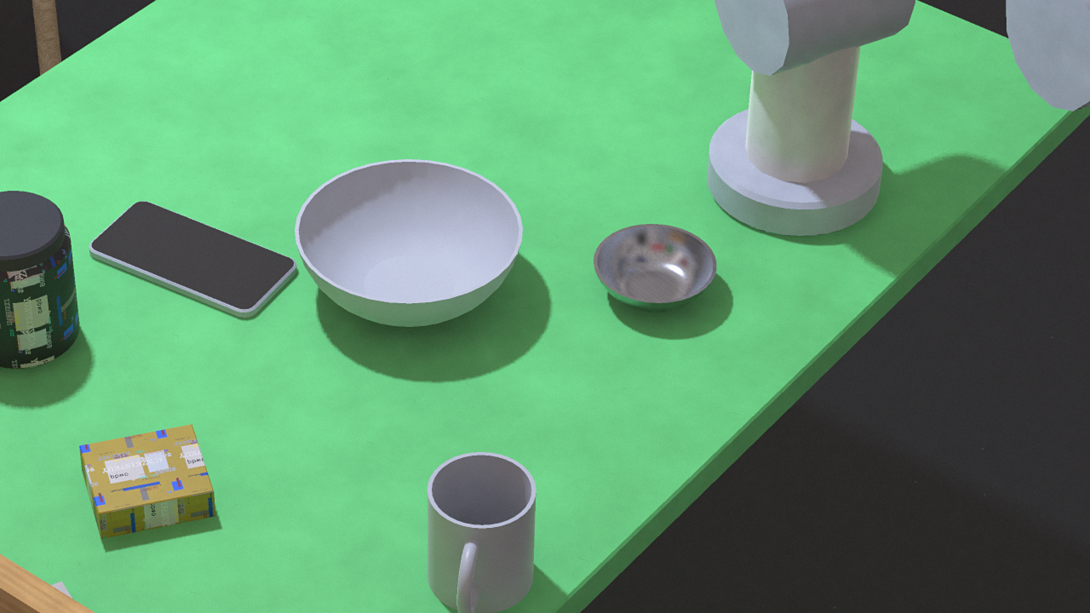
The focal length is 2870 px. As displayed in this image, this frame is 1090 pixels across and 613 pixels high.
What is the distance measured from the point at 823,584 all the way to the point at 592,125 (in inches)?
38.19

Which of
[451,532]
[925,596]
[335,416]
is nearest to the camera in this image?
[451,532]

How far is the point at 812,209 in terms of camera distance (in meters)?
2.30

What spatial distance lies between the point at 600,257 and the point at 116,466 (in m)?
0.43

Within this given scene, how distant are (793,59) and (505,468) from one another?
42.6cm

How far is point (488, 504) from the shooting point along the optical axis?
2.02 metres

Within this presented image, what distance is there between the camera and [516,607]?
2001 millimetres

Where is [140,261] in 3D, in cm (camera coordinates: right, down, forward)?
(-31.9, -3.5, 226.1)

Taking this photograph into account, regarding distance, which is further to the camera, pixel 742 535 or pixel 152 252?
pixel 742 535

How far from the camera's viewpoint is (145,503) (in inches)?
80.00

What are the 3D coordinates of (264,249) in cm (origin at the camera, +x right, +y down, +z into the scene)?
(-22.2, -4.6, 227.7)

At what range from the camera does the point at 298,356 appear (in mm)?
2194

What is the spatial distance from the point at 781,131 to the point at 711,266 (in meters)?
0.13

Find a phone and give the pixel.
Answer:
(193, 259)

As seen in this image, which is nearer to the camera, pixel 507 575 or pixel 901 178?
pixel 507 575

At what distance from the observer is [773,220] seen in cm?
230.8

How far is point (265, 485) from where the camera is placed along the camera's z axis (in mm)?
2086

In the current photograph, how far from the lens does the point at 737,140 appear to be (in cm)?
235.6

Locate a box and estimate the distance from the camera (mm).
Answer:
(146, 481), 2049 mm
